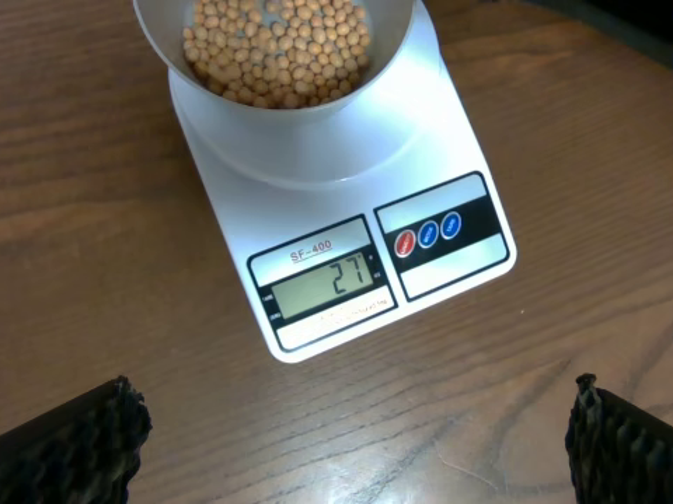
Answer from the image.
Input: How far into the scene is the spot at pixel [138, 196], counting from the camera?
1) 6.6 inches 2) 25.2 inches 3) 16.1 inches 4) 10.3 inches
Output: 4
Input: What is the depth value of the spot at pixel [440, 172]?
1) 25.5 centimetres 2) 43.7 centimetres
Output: 1
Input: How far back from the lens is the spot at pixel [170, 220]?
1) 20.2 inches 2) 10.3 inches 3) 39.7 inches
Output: 2
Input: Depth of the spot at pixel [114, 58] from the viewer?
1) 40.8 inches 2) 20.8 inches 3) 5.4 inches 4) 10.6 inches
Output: 4
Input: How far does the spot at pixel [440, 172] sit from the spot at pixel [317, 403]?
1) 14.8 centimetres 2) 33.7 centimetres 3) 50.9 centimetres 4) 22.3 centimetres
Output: 1
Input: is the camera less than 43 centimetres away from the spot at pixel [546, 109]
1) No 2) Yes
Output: 2
